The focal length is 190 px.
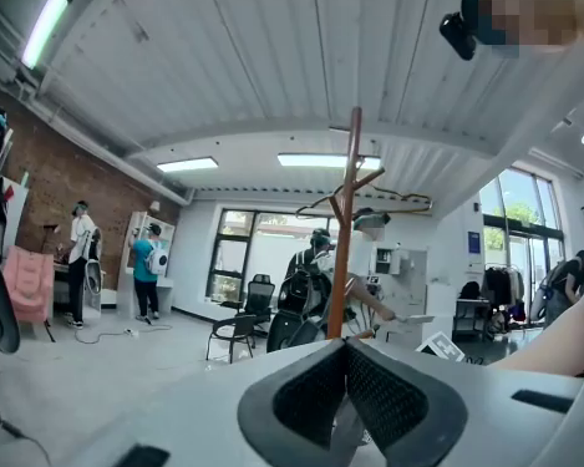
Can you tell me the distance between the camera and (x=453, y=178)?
2.23m

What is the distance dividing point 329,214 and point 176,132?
3.16m

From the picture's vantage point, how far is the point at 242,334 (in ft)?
6.90

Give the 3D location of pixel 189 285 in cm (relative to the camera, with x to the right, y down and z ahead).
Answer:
(-249.2, 120.7, 437.1)

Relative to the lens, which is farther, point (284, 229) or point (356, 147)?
point (284, 229)

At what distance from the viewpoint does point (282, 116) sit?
2098 mm

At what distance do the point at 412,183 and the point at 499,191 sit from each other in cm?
315.0

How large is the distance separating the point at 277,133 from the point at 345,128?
69.80 inches

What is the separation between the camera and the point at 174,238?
4811mm

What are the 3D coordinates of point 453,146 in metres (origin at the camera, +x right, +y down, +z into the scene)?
(1.678, -1.001, 1.468)

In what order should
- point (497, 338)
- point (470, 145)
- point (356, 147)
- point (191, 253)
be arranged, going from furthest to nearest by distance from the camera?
point (191, 253) → point (497, 338) → point (470, 145) → point (356, 147)

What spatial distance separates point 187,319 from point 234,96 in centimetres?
425.9

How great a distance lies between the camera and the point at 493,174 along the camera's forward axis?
148.8 centimetres

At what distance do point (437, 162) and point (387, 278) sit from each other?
76.31 inches

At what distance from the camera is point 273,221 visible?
441.2cm

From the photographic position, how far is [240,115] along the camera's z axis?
2.18m

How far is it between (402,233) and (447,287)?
4.468ft

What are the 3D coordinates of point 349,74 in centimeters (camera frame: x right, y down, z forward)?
(43.5, -146.4, 138.5)

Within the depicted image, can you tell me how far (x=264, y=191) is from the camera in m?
4.26

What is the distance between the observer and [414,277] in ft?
8.42

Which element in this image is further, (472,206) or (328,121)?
(472,206)

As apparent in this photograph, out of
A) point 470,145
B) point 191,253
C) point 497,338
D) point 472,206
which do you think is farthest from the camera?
point 191,253
